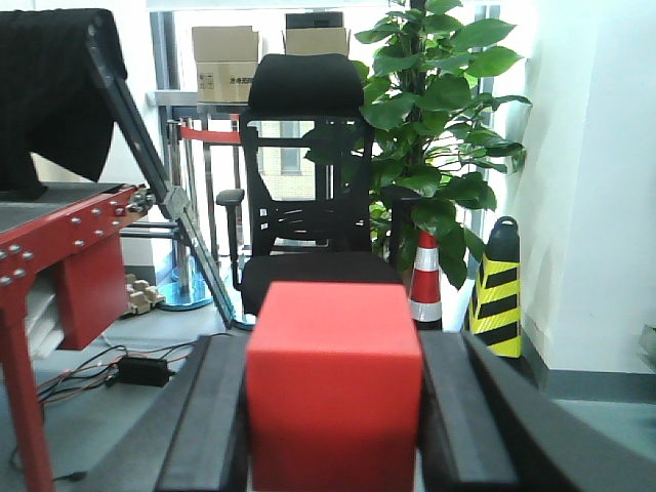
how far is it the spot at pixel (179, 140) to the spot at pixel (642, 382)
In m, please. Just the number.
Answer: 2.01
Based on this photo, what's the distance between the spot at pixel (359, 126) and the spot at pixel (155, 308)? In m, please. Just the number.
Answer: 1.35
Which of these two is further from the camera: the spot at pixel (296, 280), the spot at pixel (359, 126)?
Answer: spot at pixel (359, 126)
